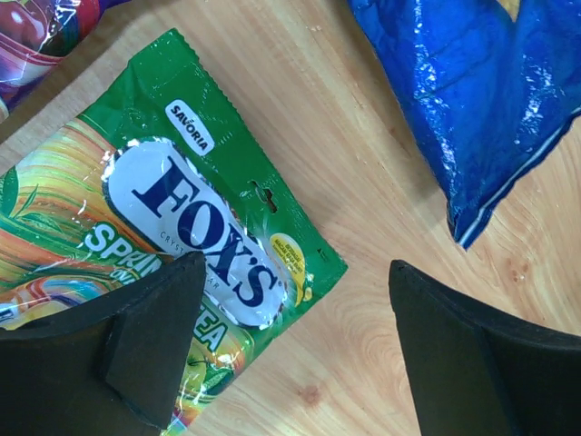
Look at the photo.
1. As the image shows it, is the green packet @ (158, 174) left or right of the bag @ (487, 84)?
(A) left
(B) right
A
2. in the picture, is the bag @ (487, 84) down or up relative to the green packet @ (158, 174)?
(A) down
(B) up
B
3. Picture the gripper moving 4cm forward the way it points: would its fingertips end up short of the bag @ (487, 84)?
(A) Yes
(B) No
A
